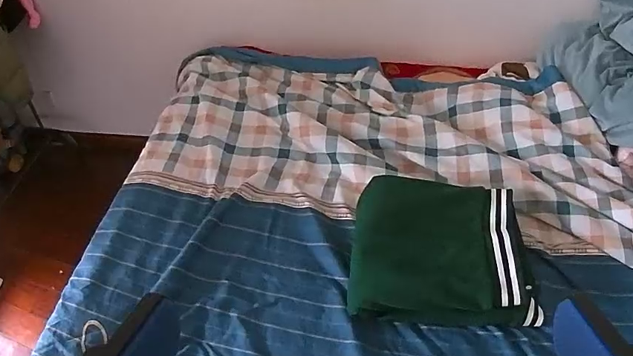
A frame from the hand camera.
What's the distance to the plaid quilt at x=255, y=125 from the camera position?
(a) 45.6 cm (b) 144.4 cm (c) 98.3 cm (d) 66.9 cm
c
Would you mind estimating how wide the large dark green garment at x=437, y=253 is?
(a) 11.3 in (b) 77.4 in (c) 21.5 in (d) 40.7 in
a
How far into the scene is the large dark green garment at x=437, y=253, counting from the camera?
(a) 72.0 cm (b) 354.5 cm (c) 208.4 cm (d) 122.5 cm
a
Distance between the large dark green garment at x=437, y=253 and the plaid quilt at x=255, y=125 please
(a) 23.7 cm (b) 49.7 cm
b
